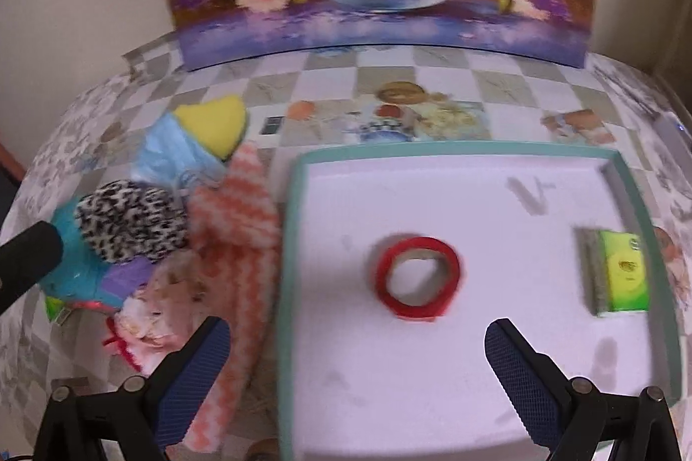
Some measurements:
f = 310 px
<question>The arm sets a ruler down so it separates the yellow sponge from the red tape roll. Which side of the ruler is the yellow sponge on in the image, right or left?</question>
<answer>left</answer>
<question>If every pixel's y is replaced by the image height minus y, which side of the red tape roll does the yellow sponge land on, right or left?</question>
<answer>left</answer>
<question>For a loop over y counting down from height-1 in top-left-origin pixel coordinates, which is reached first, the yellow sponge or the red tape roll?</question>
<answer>the red tape roll</answer>
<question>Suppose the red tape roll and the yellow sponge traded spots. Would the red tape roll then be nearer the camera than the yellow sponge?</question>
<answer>no</answer>
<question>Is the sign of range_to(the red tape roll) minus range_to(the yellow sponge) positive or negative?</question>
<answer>negative</answer>
